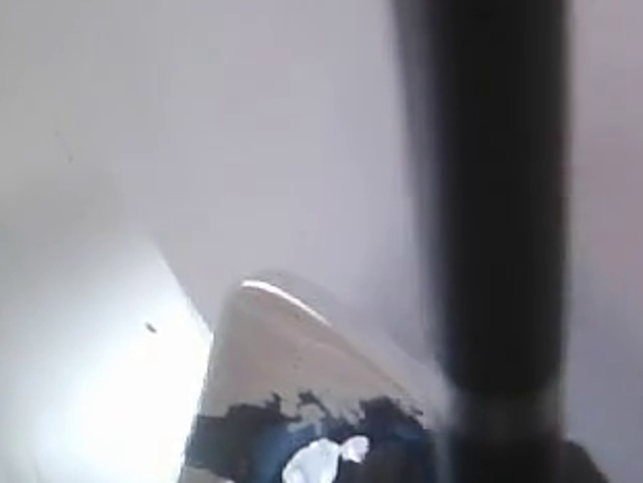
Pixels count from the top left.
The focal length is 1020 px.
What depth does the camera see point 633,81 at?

From where the picture was taken, point 633,81 is about 13.0 centimeters away.

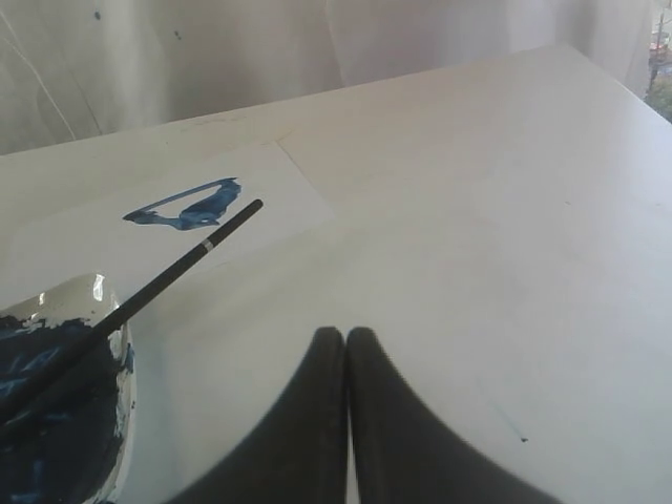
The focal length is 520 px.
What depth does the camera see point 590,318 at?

From where the picture was taken, point 590,318 is about 31.0 centimeters away.

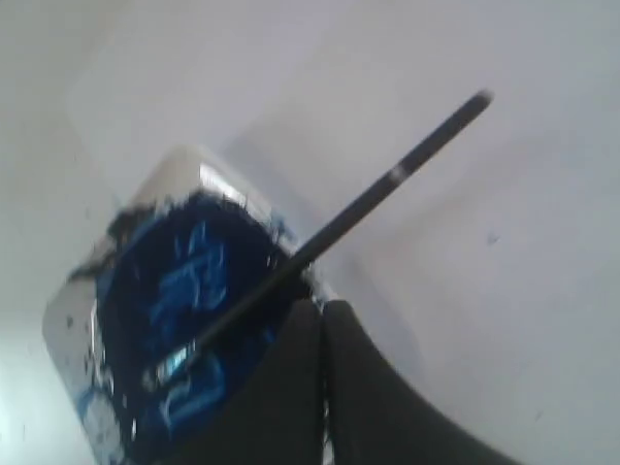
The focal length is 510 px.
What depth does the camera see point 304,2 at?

From where the picture was taken, point 304,2 is about 34.4 centimeters away.

